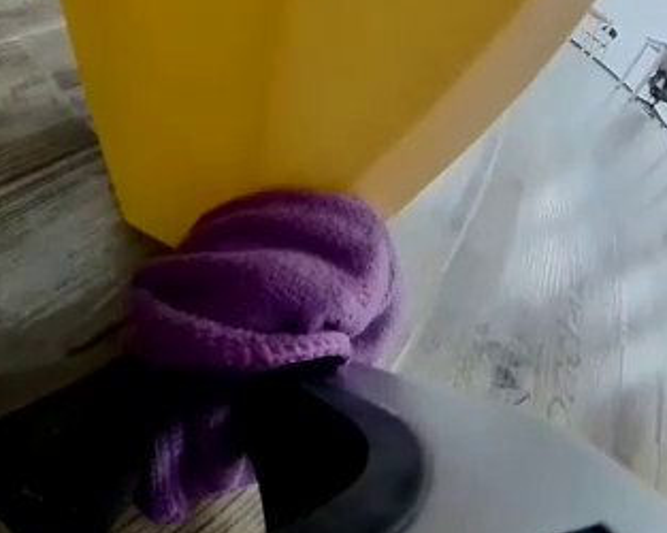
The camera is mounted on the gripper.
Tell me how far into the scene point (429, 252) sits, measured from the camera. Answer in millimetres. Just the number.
223
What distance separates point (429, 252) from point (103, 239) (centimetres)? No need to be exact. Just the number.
19
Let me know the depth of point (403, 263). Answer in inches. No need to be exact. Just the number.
8
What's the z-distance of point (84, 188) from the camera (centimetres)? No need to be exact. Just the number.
13
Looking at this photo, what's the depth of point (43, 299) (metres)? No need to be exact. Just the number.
0.10
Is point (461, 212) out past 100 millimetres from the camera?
Yes
